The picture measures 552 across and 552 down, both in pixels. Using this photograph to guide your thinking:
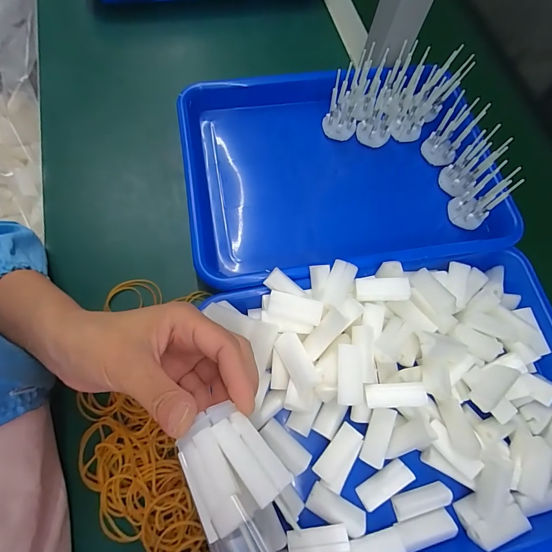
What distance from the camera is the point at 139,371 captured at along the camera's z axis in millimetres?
194

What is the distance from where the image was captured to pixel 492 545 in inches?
10.02

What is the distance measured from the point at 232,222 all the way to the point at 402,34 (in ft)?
0.93

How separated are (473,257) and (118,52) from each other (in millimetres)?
492

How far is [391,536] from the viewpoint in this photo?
0.26 meters

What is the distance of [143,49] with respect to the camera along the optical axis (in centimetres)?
44.8

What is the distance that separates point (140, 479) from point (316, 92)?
430 mm

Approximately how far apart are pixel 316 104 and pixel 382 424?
356 mm

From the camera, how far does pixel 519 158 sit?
110.5 cm

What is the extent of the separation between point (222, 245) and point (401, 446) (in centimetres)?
23.8

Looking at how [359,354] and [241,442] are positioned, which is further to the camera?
[359,354]

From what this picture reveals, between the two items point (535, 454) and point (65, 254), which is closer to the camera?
point (535, 454)

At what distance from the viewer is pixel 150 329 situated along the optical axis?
21.2cm

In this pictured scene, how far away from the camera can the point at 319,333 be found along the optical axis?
0.29 metres

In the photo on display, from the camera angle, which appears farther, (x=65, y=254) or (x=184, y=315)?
(x=65, y=254)

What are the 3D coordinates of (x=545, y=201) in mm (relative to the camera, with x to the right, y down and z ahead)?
(852, -237, 1085)

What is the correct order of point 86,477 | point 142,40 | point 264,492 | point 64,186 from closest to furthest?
point 264,492 < point 86,477 < point 64,186 < point 142,40

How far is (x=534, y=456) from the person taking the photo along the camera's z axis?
0.27 m

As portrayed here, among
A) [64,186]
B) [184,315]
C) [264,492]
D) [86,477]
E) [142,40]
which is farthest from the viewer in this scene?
[142,40]

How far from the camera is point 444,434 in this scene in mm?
280

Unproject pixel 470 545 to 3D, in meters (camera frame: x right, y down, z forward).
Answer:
(0.149, 0.207, 0.263)

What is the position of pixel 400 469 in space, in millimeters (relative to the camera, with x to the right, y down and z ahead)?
(101, 158, 279)

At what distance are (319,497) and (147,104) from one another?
1.484 feet
